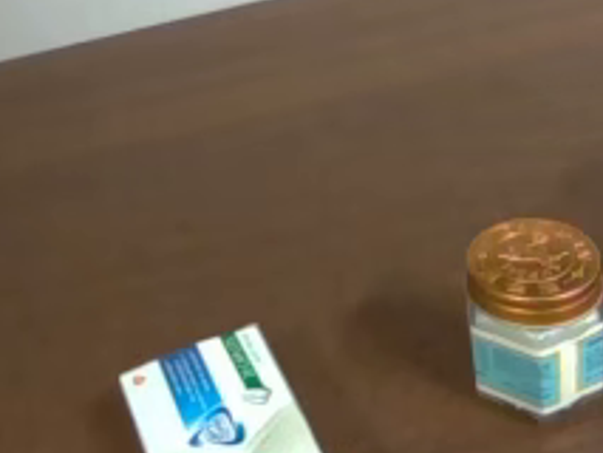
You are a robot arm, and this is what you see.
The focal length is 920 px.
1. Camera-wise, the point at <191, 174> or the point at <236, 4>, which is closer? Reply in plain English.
The point at <191, 174> is in front.
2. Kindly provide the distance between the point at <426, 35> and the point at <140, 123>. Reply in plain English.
Close to 17.2 cm.
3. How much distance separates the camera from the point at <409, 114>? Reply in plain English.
It's about 47.1 cm away.
